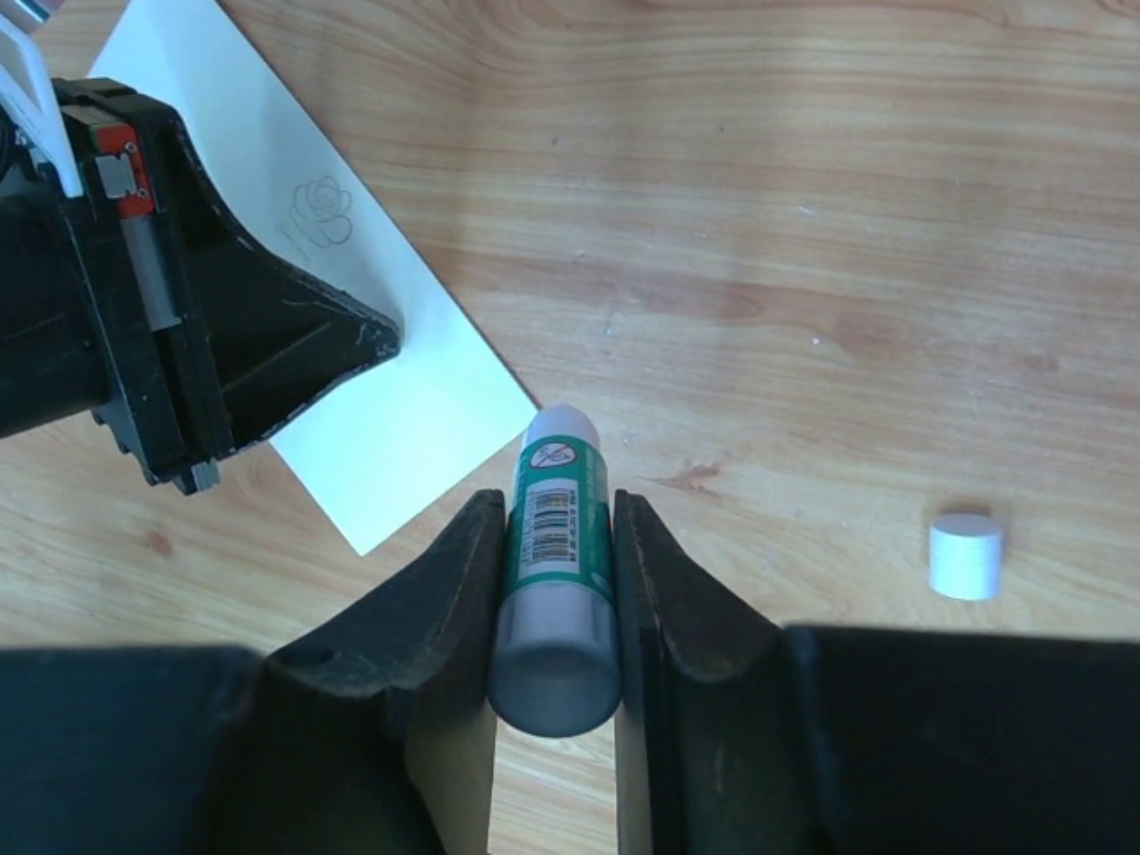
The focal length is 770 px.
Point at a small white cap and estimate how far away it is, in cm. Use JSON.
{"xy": [964, 533], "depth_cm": 22.8}
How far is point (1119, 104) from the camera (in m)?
0.201
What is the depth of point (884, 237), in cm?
22.8
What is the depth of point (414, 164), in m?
0.272
